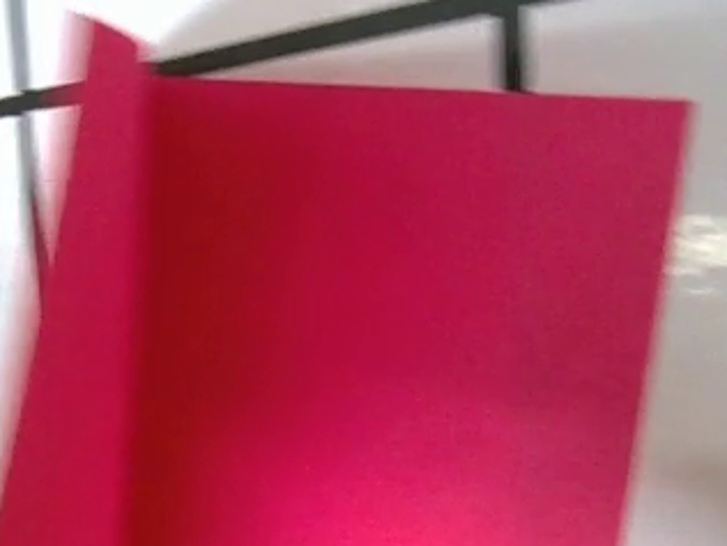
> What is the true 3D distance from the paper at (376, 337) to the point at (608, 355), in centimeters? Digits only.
3.3
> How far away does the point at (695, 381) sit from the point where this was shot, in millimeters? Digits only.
109
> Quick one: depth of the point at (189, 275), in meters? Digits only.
0.149
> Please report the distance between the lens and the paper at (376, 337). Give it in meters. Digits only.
0.132
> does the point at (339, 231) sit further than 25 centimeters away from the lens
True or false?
false
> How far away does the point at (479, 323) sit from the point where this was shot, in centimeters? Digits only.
12.3
